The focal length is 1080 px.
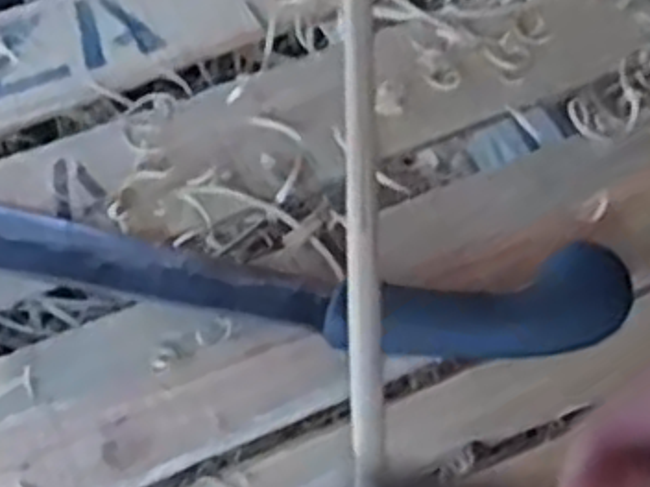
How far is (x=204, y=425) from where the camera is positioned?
0.49 m

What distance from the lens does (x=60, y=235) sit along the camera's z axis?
0.56 meters

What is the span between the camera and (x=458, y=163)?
967 millimetres

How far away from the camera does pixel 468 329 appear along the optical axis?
0.50m

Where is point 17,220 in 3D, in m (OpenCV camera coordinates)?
(-0.160, -0.011, 0.567)

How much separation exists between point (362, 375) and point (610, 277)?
9.65 inches

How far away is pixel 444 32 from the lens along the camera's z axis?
0.63 metres

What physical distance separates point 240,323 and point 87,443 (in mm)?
91

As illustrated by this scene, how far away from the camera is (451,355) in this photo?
1.628 feet

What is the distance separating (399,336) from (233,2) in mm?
269

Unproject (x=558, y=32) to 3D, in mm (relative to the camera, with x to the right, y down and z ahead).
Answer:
(133, -118, 628)

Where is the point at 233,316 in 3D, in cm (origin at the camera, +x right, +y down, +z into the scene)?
(-4.4, 3.6, 51.9)

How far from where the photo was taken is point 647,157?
1.852 feet

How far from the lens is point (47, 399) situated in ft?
1.68

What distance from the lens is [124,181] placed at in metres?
0.58
